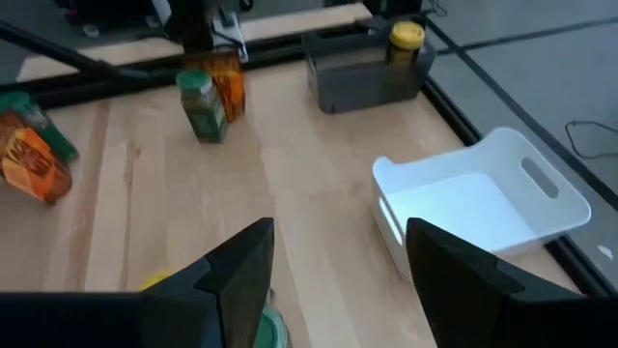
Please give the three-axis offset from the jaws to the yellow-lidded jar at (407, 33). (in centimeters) 13.1 to the right, 9.0 up and 40.8 forward
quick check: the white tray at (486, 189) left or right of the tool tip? right
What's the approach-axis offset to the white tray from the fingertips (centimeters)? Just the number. 28.7
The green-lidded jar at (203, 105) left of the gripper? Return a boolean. True
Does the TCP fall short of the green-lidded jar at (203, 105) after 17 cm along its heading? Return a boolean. True
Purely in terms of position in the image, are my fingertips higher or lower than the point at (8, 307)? Higher
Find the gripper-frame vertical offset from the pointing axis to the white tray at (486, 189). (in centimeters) 10.9 down
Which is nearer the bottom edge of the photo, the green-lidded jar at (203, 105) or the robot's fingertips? The robot's fingertips
